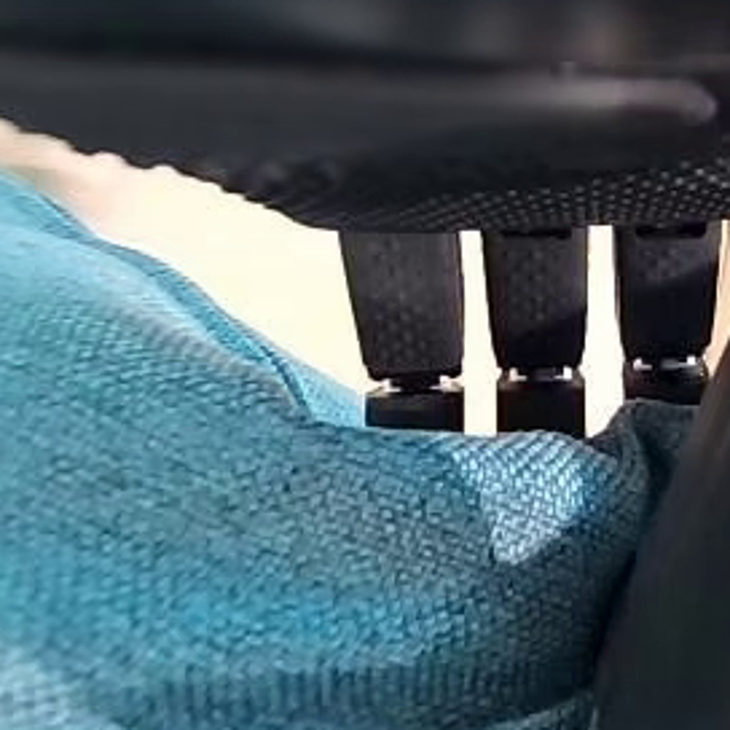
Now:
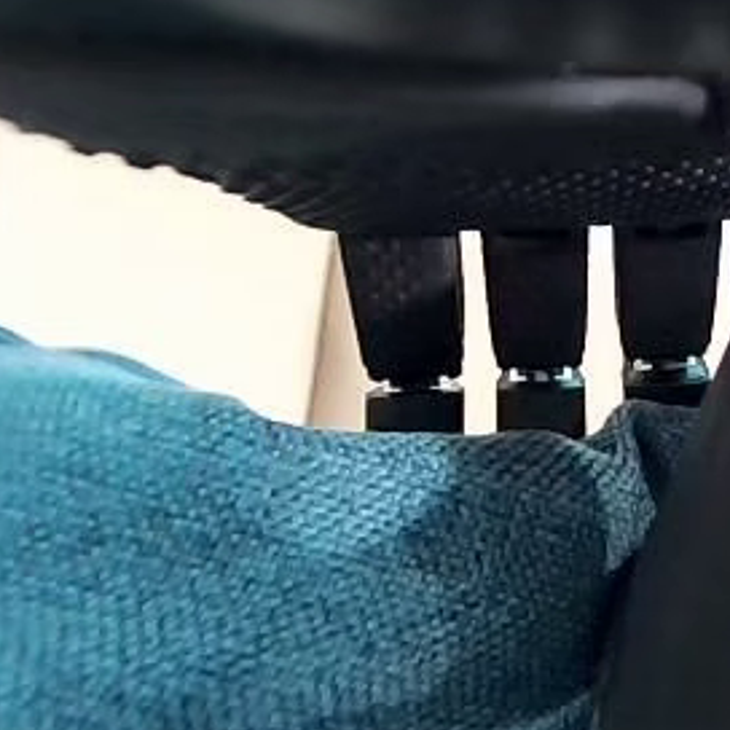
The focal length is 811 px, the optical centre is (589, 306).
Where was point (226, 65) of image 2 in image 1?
on the gripper
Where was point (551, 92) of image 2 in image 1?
on the gripper
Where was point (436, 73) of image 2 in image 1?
on the gripper
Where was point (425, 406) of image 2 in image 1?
on the gripper
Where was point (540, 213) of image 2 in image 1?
on the gripper
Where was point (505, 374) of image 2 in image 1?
on the gripper
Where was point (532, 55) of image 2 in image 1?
on the gripper
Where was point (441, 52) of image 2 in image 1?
on the gripper
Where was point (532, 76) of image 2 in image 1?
on the gripper
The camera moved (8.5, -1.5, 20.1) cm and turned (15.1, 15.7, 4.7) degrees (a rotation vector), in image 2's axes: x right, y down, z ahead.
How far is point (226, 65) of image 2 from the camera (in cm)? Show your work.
In image 1: it moves with the camera, so can't triangulate
Estimated depth ~ 6.0 cm
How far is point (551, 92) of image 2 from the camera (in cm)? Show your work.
In image 1: it moves with the camera, so can't triangulate
Estimated depth ~ 6.5 cm
